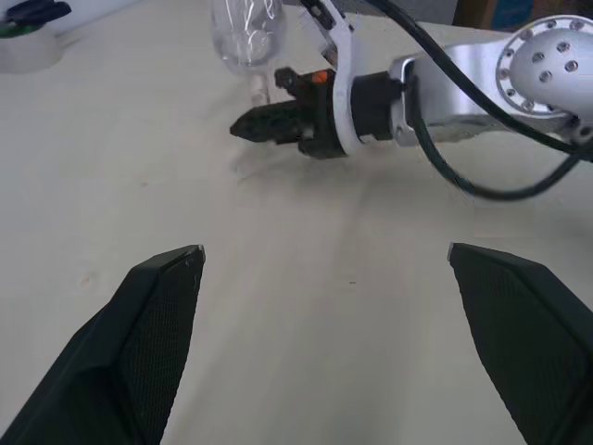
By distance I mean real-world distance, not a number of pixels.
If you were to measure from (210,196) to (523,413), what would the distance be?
28.6cm

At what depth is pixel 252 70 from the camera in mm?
293

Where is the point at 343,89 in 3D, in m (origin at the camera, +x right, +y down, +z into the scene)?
(0.031, -0.092, 0.246)

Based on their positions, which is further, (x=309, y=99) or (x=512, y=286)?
(x=309, y=99)

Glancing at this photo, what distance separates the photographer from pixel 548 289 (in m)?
0.069

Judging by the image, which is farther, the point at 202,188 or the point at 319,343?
the point at 202,188

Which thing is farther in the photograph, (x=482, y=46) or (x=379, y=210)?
(x=379, y=210)

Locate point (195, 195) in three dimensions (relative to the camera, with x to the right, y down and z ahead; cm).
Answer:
(-9.1, -2.7, 32.4)

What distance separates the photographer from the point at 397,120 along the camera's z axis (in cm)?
24.3

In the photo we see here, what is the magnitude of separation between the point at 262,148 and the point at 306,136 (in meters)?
0.098

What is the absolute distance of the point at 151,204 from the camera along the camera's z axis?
0.317 metres

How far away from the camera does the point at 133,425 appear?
0.205ft

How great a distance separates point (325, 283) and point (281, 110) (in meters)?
0.134

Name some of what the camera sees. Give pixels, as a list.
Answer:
- bowl (245,27)

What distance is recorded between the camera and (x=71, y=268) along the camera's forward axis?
0.273m

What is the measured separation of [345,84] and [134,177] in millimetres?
215

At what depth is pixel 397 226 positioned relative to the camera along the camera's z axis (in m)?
0.291

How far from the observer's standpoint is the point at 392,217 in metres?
0.298
